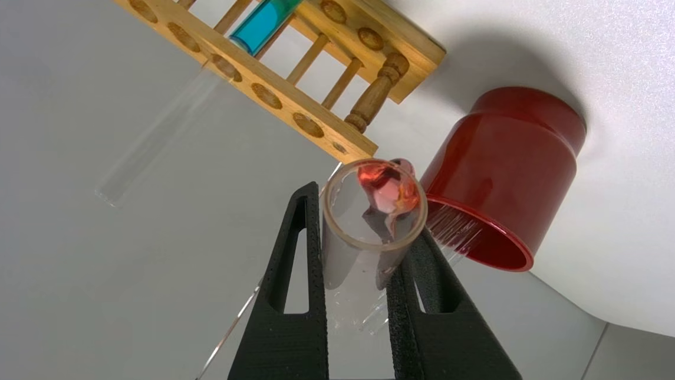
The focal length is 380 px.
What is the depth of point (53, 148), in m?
0.39
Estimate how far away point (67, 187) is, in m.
0.39
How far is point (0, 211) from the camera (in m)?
0.38
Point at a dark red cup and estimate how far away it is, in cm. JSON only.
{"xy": [500, 173], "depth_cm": 20.3}
